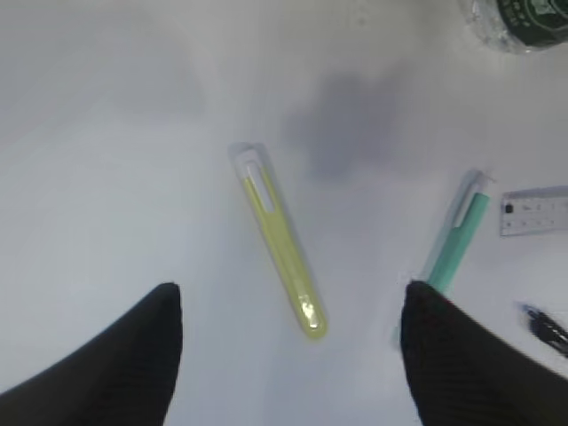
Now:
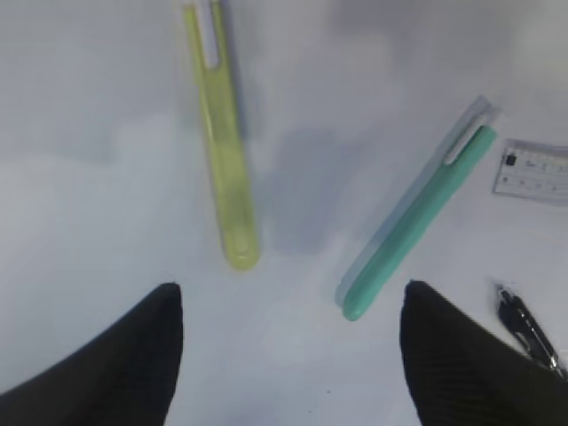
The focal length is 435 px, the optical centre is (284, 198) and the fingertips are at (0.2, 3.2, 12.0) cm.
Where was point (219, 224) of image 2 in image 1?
[292, 307]
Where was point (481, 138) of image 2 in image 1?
[478, 202]
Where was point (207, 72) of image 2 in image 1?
[267, 215]
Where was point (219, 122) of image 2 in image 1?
[280, 242]
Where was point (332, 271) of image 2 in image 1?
[387, 323]
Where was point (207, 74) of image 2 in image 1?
[267, 216]
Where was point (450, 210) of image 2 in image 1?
[469, 258]
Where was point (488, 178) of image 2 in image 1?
[494, 227]
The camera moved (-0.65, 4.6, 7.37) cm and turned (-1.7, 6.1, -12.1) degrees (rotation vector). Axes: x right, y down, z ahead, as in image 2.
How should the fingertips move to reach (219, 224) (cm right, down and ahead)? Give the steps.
In image 1: (292, 307)
Lens distortion: small
With the camera's turn undone = (292, 307) rotated by (1.7, -6.1, 12.1) degrees = (224, 288)
Parallax in y = 288 - 224 = 64 px
Pixels from centre = 288 - 198 = 90 px
Depth = (focal length * move down - pixels from centre * move ahead) / parallax = (435 * 4.6 - 90 * 7.37) / 64 = (2001 - 663.3) / 64 = 1337.7 / 64 = 20.9 cm
Right of the camera = (x - centre x) * depth / focal length = (219 - 284) * 20.9 / 435 = -3.1 cm
Down from the camera = (y - centre y) * depth / focal length = (224 - 198) * 20.9 / 435 = 1.2 cm
From the fingertips = (right, down, depth) - fingertips = (-3.1, 1.2, 20.9) - (0.2, 3.2, 12.0) = (-3.3, -2.0, 8.9) cm
Between the fingers? no
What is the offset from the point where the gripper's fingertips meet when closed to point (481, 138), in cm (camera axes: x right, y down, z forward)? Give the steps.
In image 1: (478, 202)
Lens distortion: small
With the camera's turn undone = (478, 202) rotated by (1.7, -6.1, 12.1) degrees = (421, 223)
Parallax in y = 223 - 138 = 85 px
Pixels from centre = 223 - 198 = 25 px
Depth = (focal length * move down - pixels from centre * move ahead) / parallax = (435 * 4.6 - 25 * 7.37) / 85 = (2001 - 184.25) / 85 = 1816.75 / 85 = 21.4 cm
Right of the camera = (x - centre x) * depth / focal length = (481 - 284) * 21.4 / 435 = 9.7 cm
Down from the camera = (y - centre y) * depth / focal length = (138 - 198) * 21.4 / 435 = -3.0 cm
From the fingertips = (right, down, depth) - fingertips = (9.7, -3.0, 21.4) - (0.2, 3.2, 12.0) = (9.5, -6.2, 9.4) cm
Between the fingers? no
